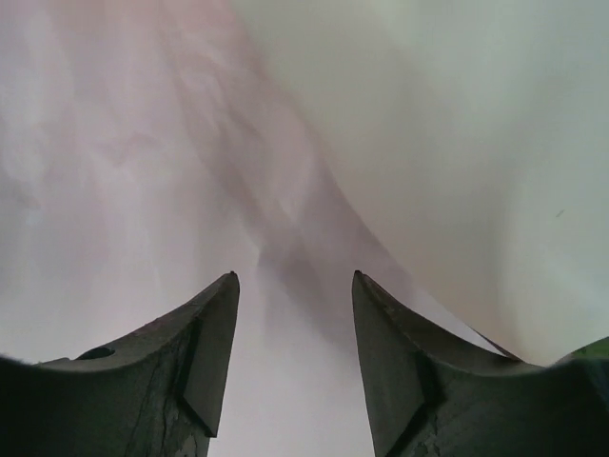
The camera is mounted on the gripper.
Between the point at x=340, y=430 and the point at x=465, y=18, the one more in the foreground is the point at x=465, y=18.
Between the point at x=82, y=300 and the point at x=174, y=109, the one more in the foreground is the point at x=174, y=109.
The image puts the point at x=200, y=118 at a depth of 0.173 metres.
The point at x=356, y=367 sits 0.172 metres from the camera.
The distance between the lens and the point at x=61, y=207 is 0.196 metres.
